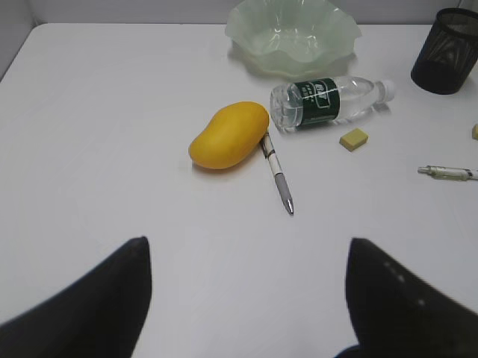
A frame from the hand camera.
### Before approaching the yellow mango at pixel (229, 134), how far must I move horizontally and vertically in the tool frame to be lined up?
Aligning the claw with the yellow mango at pixel (229, 134) in gripper coordinates takes 1.5cm to the left and 4.7cm down.

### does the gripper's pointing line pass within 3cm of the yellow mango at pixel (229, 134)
no

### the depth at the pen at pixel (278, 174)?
It's roughly 44.5cm from the lens.

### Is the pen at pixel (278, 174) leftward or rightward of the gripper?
Right!

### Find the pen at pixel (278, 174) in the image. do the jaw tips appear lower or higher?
The jaw tips are lower in the image.

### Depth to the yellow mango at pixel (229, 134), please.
The camera is 42.8cm from the yellow mango at pixel (229, 134).

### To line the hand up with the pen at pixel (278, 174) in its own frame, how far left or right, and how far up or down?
The alignment correction needed for the pen at pixel (278, 174) in the gripper's frame is 4.3cm to the right and 9.7cm down.

